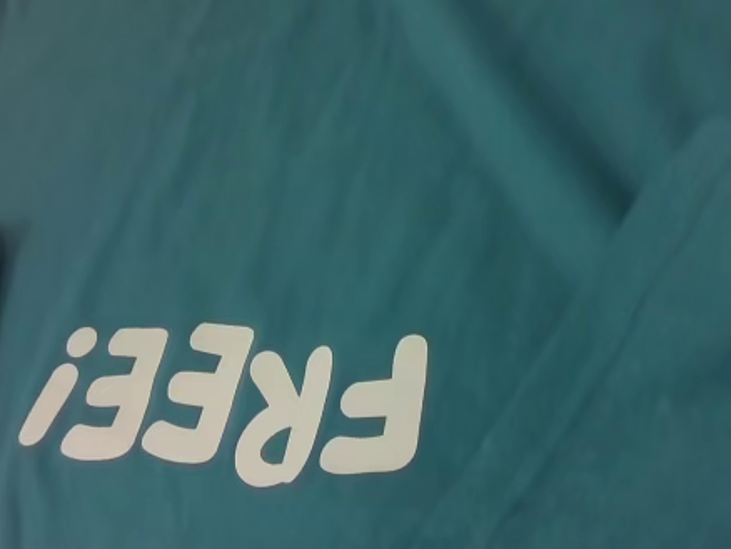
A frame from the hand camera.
The range from the camera to the surface at (x=688, y=291) is 28 cm.
The range from the camera to the surface at (x=85, y=286) is 44 cm.
The range from the camera to the surface at (x=589, y=95) is 34 cm.
The range from the camera to the surface at (x=306, y=117) is 42 cm.
The range from the camera to the surface at (x=576, y=117) is 34 cm.
